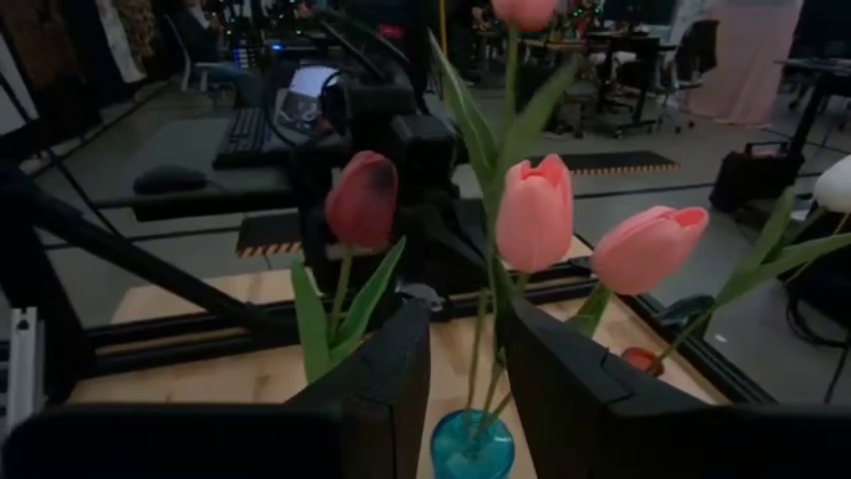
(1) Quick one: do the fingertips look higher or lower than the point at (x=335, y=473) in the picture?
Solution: In the picture, the fingertips appear higher than the point at (x=335, y=473).
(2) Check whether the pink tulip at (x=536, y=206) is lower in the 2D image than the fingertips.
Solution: Nope.
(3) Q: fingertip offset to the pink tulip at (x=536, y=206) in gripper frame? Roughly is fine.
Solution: Getting the fingertips onto the pink tulip at (x=536, y=206) requires moving 3 cm to the right, 1 cm up and 8 cm forward.
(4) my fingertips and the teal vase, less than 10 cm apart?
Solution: nope
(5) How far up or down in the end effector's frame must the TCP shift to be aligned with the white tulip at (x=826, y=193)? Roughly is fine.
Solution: In gripper coordinates, the vertical correction needed to align with the white tulip at (x=826, y=193) is 2 cm down.
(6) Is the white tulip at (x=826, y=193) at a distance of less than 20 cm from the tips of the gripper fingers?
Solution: nope
